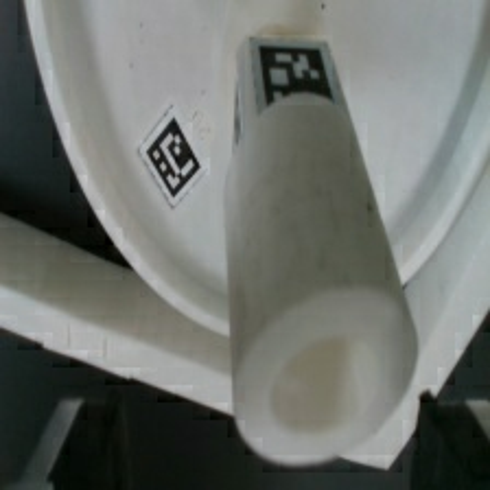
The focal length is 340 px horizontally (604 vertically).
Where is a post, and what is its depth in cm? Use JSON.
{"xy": [318, 263], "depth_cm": 6.7}
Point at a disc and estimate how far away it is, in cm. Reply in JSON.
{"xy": [121, 99], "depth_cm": 15.9}
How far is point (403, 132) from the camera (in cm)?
16.1
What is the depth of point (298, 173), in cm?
7.7
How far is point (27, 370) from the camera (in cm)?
25.3
